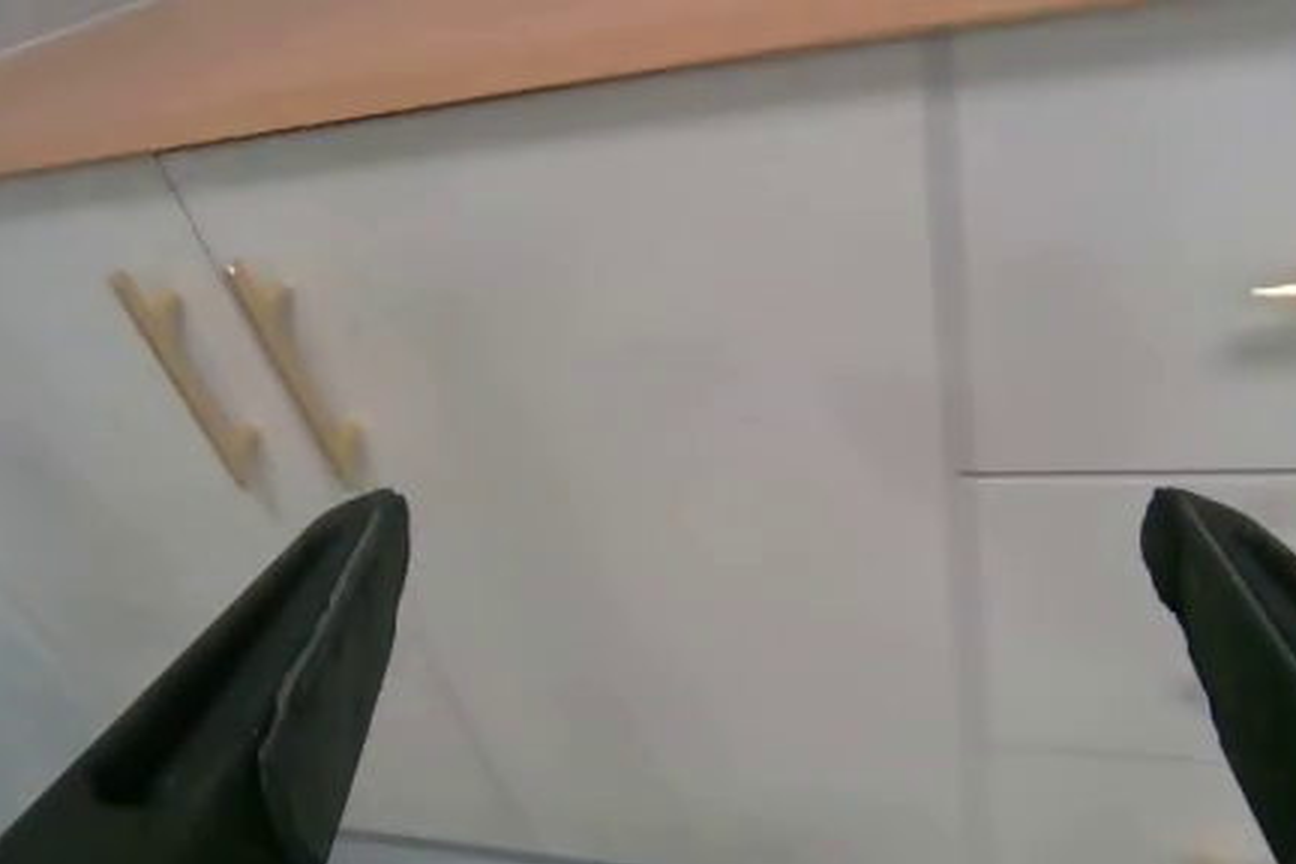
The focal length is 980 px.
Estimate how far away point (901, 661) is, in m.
0.605
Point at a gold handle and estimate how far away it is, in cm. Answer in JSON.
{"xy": [151, 310], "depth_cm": 56.0}
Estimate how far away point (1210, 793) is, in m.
0.616
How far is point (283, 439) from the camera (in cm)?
60.8
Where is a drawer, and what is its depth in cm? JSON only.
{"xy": [1216, 145], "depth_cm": 38.6}
